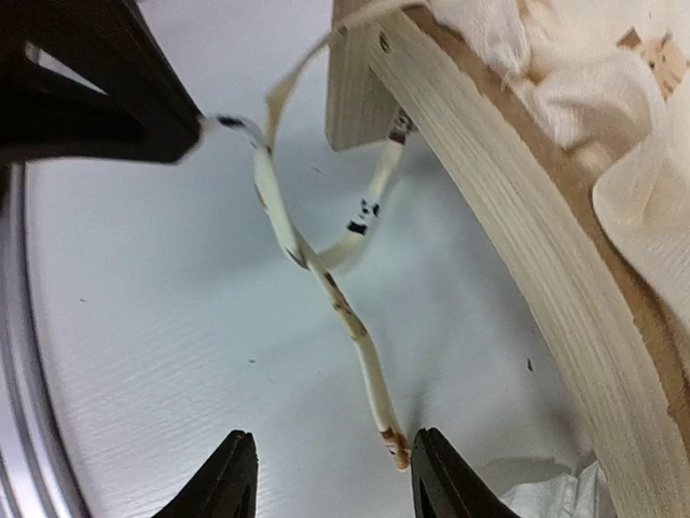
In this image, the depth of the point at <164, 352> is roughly 18 centimetres.
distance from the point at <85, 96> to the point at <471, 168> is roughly 14 centimetres
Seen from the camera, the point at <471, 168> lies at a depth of 14 centimetres.
